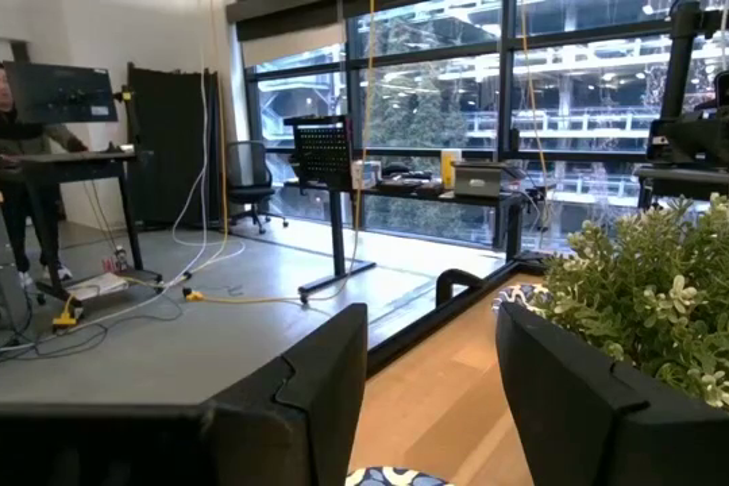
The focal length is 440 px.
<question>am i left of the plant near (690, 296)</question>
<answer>Yes.</answer>
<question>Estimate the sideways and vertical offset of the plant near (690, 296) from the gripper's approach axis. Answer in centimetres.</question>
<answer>14.6 centimetres right and 4.7 centimetres down.</answer>
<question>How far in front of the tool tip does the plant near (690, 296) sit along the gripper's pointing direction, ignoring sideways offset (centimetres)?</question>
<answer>11.1 centimetres.</answer>
